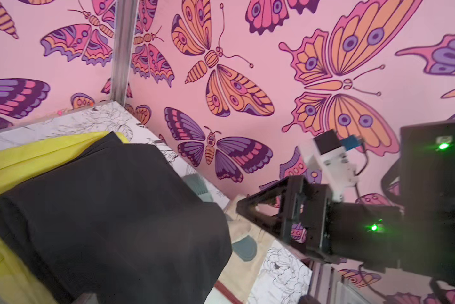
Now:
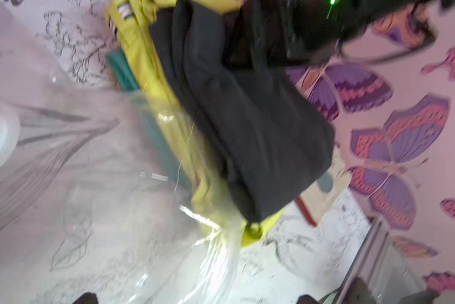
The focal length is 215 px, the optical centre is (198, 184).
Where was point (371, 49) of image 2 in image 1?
[241, 122]
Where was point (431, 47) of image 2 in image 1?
[279, 112]
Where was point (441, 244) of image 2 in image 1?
hidden
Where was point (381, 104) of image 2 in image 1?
[269, 160]
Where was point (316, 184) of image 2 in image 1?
[236, 256]
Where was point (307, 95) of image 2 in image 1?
[213, 167]
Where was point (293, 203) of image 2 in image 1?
[212, 291]
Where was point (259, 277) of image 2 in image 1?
out of view
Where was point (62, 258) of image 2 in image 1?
out of view
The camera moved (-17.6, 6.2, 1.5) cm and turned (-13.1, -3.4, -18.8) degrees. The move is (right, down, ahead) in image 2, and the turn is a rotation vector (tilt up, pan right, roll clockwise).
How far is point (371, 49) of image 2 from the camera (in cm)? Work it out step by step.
In image 1: (241, 122)
Lens distortion: small, but non-square pixels can throw off triangulation
Depth ≈ 45.0 cm
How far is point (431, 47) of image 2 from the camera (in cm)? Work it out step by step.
In image 1: (279, 112)
Lens distortion: small, but non-square pixels can throw off triangulation
Depth ≈ 39.3 cm
